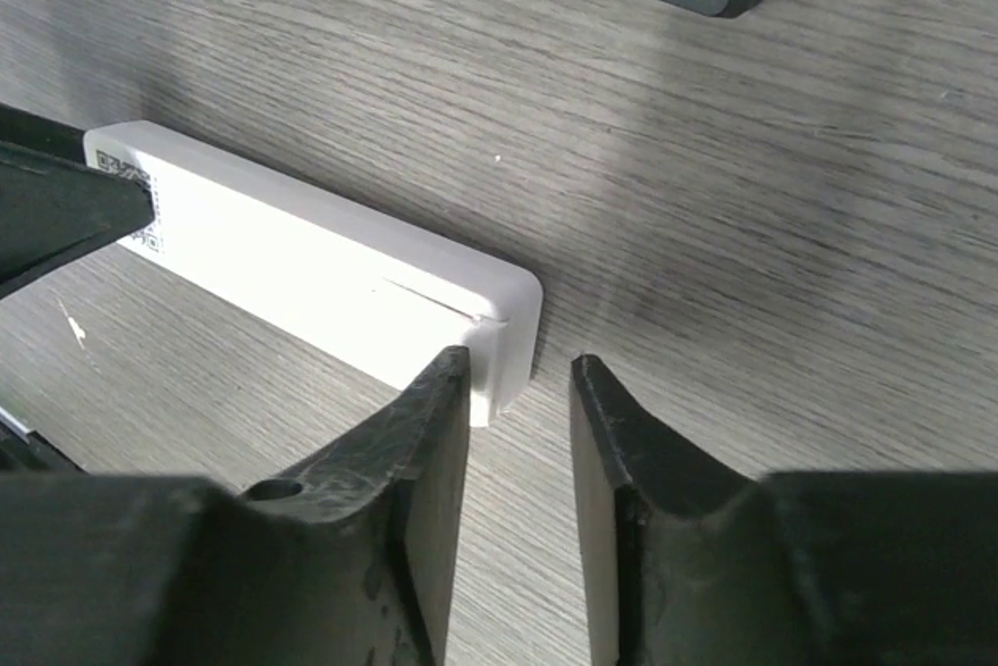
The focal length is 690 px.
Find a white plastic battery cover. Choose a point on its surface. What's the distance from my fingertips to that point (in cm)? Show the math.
Where the fingertips would meet: at (518, 365), depth: about 14.9 cm
White plastic battery cover: at (387, 294), depth: about 15.9 cm
Ahead = object depth - fingertip depth = 15.9 - 14.9 = 1.0 cm
Right of the fingertips: about -3.1 cm
Down from the fingertips: about -1.5 cm
Total distance = sqrt(ahead^2 + right^2 + down^2) = sqrt(1.0^2 + (-3.1)^2 + (-1.5)^2) = 3.6 cm
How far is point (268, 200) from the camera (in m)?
0.172
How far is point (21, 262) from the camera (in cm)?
17.8
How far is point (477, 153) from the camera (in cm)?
15.8
